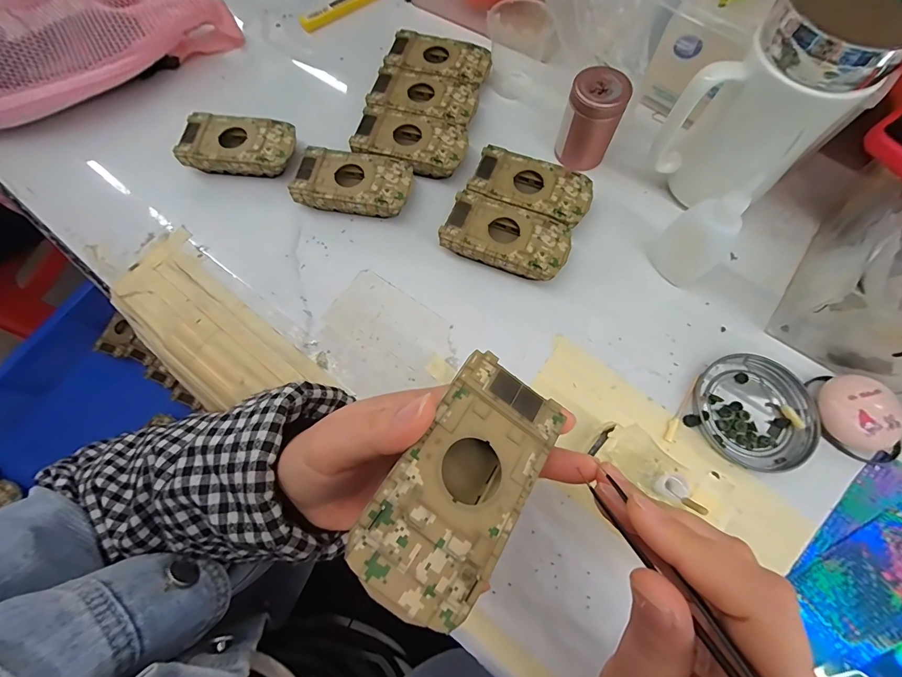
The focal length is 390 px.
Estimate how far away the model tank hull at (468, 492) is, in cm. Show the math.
Endpoints: (532, 389), (384, 607)
Physical size ≈ 10.7 cm
Apparent size = √((532 − 384)² + (607 − 389)²) = 263 px
Depth = focal length × physical size / apparent size = 390 × 10.7 / 263 = 15.9 cm
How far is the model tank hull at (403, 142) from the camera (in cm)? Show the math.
Endpoints: (359, 124), (463, 158)
Physical size ≈ 9.8 cm
Apparent size = √((463 − 359)² + (158 − 124)²) = 109 px
Depth = focal length × physical size / apparent size = 390 × 9.8 / 109 = 35.1 cm
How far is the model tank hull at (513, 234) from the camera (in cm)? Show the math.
Endpoints: (448, 215), (567, 258)
Physical size ≈ 10.2 cm
Apparent size = √((567 − 448)² + (258 − 215)²) = 127 px
Depth = focal length × physical size / apparent size = 390 × 10.2 / 127 = 31.3 cm
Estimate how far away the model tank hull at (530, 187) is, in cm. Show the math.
Endpoints: (479, 163), (590, 205)
Physical size ≈ 10.0 cm
Apparent size = √((590 − 479)² + (205 − 163)²) = 119 px
Depth = focal length × physical size / apparent size = 390 × 10.0 / 119 = 32.8 cm
